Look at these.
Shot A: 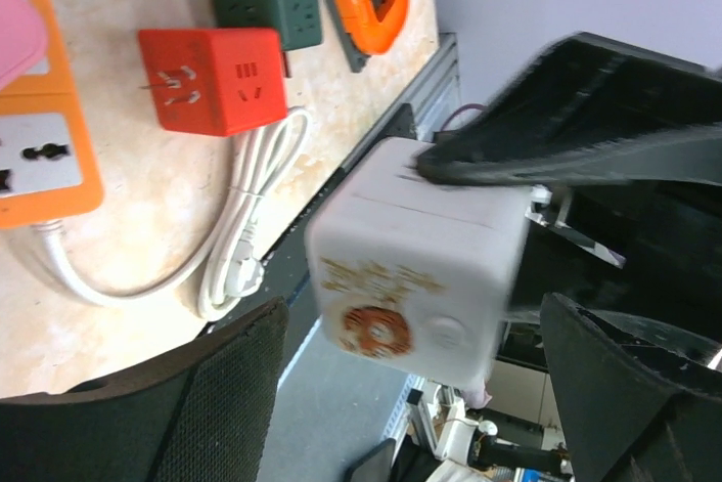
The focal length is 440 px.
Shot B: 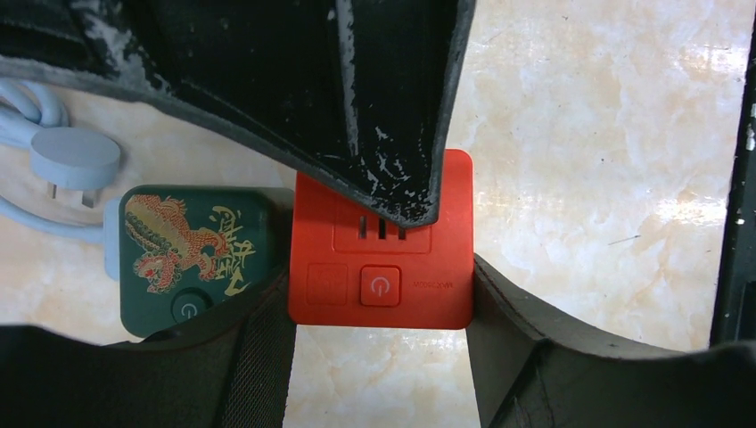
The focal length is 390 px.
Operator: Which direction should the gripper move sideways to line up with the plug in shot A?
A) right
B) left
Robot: B)
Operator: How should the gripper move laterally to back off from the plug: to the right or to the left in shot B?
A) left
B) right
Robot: B)
